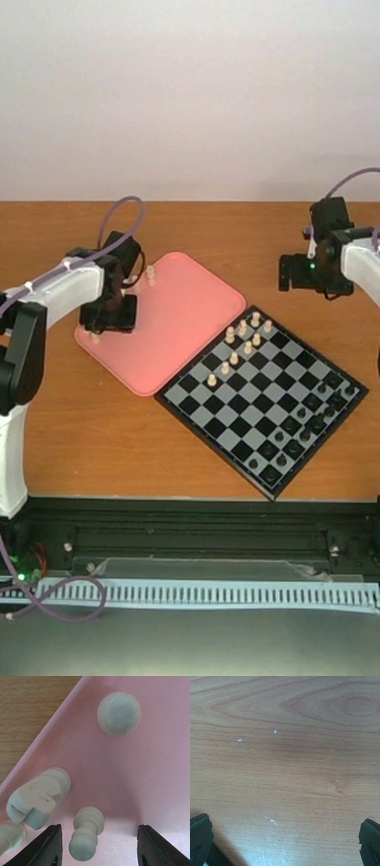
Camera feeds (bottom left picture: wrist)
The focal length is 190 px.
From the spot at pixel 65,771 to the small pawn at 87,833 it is 3.3 centimeters.
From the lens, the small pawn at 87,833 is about 8.1 centimeters away.
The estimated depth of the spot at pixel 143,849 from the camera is 8.3 centimeters.
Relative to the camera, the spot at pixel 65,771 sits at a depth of 9.6 centimeters.
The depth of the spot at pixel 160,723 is 8.6 centimeters.
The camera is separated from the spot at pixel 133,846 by 10.2 centimeters.
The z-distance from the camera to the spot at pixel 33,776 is 9.7 centimeters.
